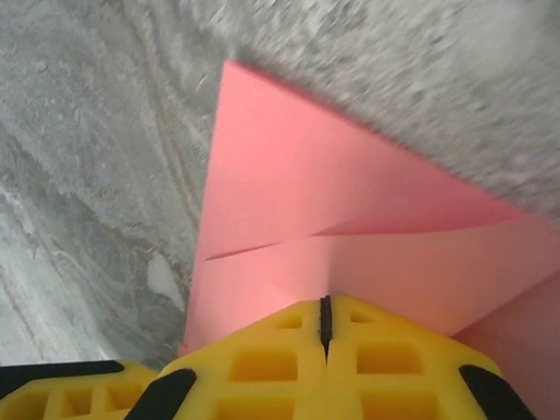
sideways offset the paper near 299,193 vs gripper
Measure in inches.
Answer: 0.2 in left.
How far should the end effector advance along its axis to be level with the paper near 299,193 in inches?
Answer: 0.4 in.
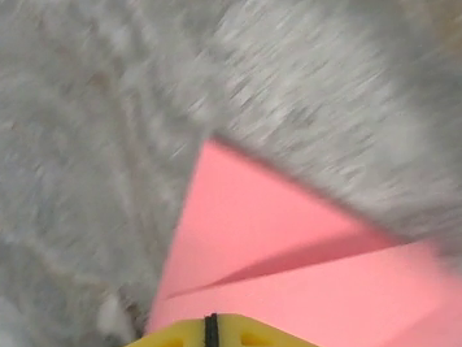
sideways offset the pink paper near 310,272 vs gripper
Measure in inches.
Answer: 1.1 in right.
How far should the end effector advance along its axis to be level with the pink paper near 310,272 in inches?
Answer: 1.7 in.
